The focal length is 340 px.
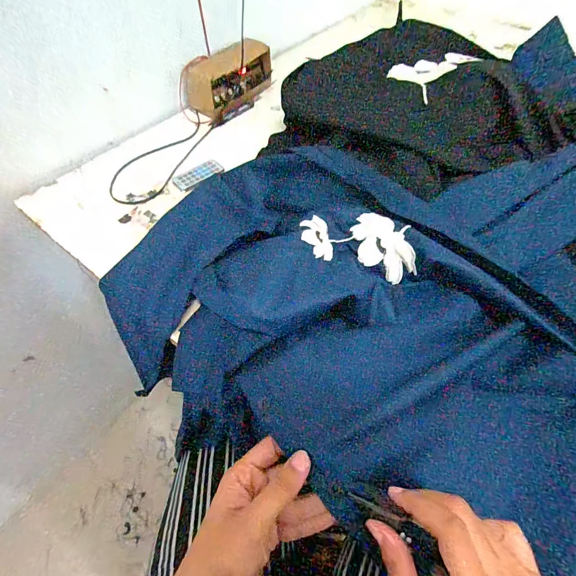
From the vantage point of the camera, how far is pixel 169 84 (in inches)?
26.39

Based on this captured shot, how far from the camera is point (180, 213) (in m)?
0.478

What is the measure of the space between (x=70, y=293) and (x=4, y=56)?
0.421 m

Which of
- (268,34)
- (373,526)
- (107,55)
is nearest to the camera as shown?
(373,526)

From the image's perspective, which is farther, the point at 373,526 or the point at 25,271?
the point at 25,271

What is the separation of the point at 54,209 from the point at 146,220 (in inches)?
5.68

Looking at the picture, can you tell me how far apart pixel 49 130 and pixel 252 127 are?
0.337 metres

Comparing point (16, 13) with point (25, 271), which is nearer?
point (16, 13)

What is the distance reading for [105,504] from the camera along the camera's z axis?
40.79 inches

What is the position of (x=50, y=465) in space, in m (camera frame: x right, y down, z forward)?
(-0.697, 0.520, 1.005)

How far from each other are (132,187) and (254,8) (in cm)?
58.0

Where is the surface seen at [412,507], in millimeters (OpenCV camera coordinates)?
(81, 143, 222)

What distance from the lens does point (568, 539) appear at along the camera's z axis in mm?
300

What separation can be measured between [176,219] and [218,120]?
1.026ft

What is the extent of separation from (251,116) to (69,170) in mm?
345

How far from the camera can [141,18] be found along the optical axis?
1.896ft

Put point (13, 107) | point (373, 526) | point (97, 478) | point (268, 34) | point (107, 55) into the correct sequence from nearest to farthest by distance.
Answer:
1. point (373, 526)
2. point (13, 107)
3. point (107, 55)
4. point (268, 34)
5. point (97, 478)

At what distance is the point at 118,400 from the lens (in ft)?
3.293

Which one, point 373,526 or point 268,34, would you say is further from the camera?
point 268,34

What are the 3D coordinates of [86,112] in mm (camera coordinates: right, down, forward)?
(-336, -294, 572)

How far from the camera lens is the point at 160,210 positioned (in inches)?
21.27

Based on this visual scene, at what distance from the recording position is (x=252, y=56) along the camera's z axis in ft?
2.238

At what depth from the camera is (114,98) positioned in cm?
60.2
